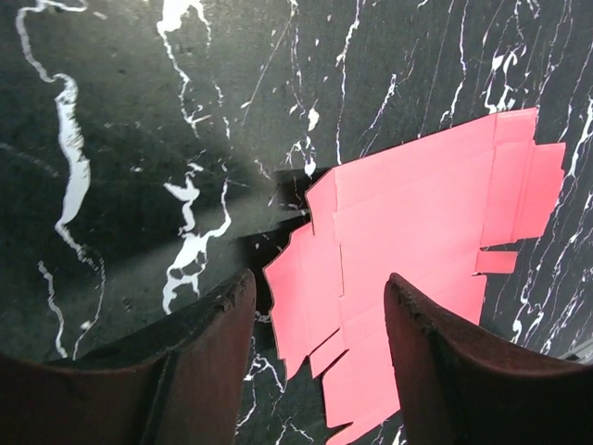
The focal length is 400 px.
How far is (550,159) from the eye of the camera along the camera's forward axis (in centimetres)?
25.5

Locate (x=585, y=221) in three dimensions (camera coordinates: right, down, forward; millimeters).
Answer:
(289, -1, 378)

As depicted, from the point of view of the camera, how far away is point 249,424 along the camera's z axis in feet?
0.776

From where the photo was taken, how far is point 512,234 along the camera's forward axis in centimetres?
28.4

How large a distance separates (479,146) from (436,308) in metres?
0.174

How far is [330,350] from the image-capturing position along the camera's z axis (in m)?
0.239

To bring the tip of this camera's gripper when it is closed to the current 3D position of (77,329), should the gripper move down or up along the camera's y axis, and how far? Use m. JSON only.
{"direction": "down", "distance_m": 0.022}

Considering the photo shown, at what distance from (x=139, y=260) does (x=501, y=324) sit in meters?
0.347

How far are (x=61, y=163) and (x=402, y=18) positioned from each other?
149 millimetres

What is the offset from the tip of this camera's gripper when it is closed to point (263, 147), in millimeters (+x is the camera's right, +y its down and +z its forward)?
(-22, -50, 19)

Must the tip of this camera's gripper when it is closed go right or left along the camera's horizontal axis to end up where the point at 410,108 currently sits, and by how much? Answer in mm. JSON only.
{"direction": "right", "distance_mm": 50}

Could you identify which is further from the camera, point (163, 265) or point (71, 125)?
point (163, 265)

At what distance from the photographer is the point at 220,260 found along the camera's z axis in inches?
7.09

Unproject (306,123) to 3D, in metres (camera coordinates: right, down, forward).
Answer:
(0.005, -0.043, 0.174)

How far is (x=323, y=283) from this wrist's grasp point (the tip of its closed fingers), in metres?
0.065

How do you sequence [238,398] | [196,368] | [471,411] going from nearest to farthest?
1. [471,411]
2. [196,368]
3. [238,398]

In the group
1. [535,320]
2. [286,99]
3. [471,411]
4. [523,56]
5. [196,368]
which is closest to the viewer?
[471,411]

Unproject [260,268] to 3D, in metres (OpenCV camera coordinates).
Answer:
(-0.017, 0.022, 0.193)

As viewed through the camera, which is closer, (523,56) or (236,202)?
(236,202)

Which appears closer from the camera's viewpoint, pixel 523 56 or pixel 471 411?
pixel 471 411

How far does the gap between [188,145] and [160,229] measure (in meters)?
0.035

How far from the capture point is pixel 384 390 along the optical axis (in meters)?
0.300

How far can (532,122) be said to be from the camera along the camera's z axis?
249 millimetres

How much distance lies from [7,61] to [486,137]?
0.233 m

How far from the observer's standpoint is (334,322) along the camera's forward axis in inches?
9.19

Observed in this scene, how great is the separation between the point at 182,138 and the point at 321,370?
162 mm

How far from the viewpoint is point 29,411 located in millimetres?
40
